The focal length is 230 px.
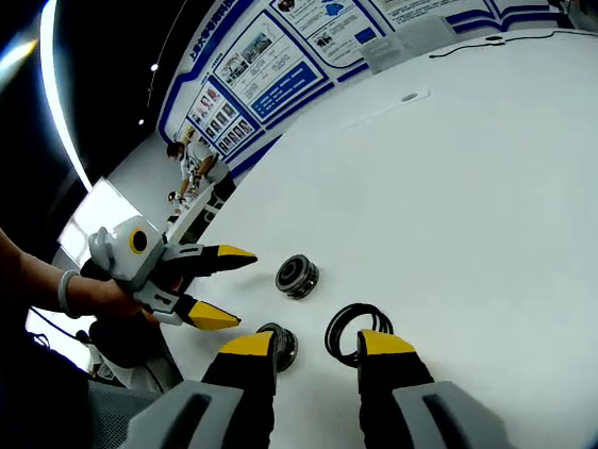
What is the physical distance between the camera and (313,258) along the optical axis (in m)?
0.240

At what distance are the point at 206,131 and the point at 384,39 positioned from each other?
3.327 m

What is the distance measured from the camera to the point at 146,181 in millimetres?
3788

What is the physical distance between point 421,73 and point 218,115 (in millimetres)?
3173

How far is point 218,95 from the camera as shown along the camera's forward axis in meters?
2.630

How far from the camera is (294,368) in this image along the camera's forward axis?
0.155 m

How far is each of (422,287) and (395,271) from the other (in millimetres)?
29

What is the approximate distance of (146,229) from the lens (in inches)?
8.59

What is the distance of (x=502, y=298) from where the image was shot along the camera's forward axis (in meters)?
0.085

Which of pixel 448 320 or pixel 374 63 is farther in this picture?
pixel 374 63

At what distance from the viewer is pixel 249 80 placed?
90.05 inches

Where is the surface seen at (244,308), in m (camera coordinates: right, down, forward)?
(-0.069, 0.103, 0.262)

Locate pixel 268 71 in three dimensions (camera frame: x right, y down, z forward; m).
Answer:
(-0.376, -1.715, 2.109)

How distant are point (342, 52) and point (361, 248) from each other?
7.290ft

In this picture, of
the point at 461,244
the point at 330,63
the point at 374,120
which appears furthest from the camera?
the point at 330,63

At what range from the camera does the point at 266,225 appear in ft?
1.287

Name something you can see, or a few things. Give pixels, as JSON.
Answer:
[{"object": "rings", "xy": [355, 332]}]

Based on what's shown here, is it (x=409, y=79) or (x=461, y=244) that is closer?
(x=461, y=244)
